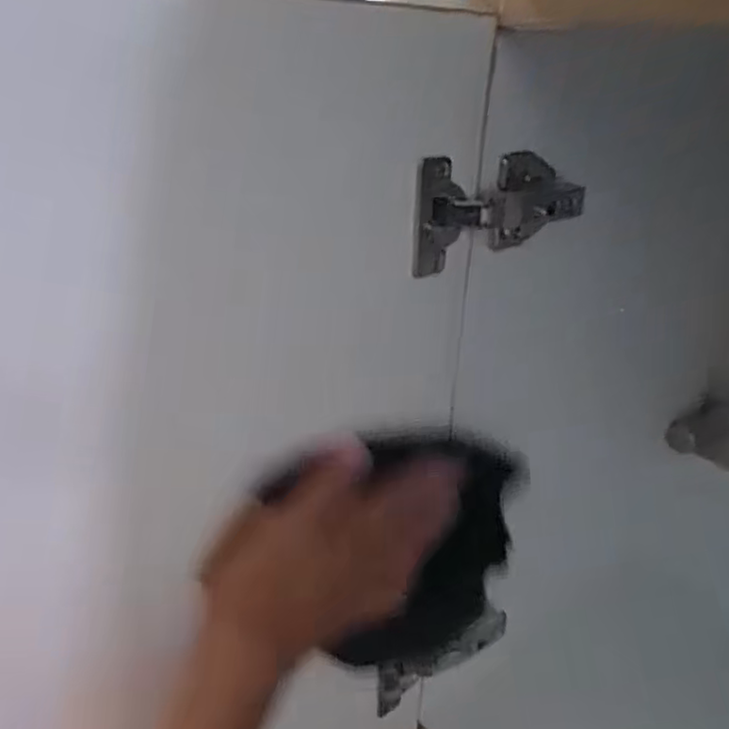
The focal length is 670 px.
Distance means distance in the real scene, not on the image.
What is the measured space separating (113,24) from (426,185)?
18.6cm

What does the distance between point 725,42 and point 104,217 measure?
44.3 centimetres

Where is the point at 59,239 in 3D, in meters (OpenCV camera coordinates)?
(-0.254, -0.104, 0.561)

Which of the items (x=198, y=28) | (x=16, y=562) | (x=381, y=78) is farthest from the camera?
(x=16, y=562)

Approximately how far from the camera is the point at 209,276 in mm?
601

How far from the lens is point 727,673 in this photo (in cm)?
58.4

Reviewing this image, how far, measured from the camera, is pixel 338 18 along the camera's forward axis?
0.33m

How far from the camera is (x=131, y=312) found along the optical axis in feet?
2.06

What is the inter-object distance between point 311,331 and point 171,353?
0.14m

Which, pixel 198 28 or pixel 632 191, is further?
pixel 632 191

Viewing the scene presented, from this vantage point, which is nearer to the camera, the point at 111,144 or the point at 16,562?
the point at 111,144

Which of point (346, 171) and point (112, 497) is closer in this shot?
point (346, 171)

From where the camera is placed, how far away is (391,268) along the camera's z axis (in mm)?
599

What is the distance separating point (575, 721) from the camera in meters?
0.59

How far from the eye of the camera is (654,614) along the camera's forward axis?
608mm

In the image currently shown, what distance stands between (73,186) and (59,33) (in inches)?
6.16

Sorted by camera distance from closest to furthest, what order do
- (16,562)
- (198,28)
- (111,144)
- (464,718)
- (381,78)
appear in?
1. (198,28)
2. (381,78)
3. (111,144)
4. (464,718)
5. (16,562)

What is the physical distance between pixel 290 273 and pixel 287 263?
13 millimetres

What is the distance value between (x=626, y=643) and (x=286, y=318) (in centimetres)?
43.2

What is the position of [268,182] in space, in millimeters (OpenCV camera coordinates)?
(-72, -137, 504)

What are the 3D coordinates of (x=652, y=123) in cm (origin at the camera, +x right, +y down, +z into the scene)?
(16.1, -13.5, 37.7)

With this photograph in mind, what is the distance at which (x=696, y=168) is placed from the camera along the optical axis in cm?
41.5

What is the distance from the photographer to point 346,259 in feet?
1.93
